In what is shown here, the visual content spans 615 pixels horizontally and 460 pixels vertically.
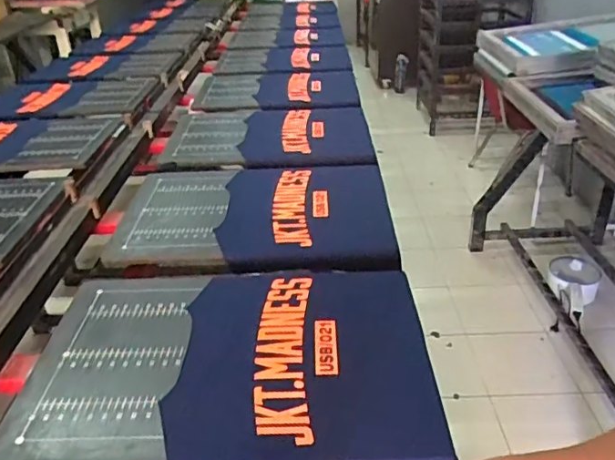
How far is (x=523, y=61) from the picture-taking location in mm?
2079

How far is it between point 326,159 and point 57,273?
0.83 metres

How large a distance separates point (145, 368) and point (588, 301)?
6.748 ft

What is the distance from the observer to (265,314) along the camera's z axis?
3.150ft

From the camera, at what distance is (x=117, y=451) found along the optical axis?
721 mm

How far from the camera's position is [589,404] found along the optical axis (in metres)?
1.88

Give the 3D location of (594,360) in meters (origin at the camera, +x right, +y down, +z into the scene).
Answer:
(1.106, 0.502, 2.124)

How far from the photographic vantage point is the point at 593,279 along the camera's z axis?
2.40m

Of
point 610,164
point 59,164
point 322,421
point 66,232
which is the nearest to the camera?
point 322,421

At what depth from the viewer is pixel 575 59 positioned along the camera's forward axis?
2.04 metres

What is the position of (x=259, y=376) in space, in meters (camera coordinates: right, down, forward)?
(-0.072, 0.220, 0.827)

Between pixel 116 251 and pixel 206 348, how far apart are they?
15.12 inches

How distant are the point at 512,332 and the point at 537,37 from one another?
3.984ft

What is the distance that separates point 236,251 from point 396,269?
1.075 ft

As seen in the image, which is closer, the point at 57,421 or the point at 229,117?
the point at 57,421

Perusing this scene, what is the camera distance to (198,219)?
1284 millimetres

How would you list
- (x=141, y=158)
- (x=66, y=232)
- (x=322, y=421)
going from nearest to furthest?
(x=322, y=421), (x=66, y=232), (x=141, y=158)

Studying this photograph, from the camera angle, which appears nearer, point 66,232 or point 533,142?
point 66,232

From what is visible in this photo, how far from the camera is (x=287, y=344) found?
2.898 feet

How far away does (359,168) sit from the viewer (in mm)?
1473

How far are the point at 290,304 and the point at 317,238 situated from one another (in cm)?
23.7

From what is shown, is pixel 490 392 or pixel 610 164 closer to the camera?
pixel 610 164

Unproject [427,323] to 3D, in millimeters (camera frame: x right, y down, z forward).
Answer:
(505, 394, 2312)
